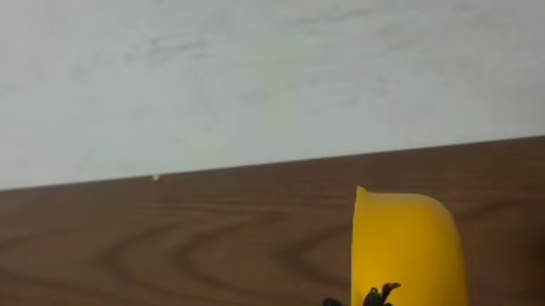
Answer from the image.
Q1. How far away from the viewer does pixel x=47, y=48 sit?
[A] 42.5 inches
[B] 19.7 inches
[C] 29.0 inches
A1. [B] 19.7 inches

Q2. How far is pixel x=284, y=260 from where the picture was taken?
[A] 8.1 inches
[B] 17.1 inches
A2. [B] 17.1 inches

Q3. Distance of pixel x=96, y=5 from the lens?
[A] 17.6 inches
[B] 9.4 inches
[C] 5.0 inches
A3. [A] 17.6 inches

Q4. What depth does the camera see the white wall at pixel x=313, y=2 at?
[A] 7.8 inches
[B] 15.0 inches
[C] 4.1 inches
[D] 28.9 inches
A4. [B] 15.0 inches

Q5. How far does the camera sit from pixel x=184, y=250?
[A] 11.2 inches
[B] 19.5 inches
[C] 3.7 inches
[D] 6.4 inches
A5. [B] 19.5 inches

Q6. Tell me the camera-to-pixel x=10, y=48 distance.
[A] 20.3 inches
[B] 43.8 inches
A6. [A] 20.3 inches

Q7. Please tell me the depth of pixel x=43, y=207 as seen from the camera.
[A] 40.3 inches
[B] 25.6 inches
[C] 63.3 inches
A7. [B] 25.6 inches

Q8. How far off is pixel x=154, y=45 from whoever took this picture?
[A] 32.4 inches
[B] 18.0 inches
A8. [B] 18.0 inches

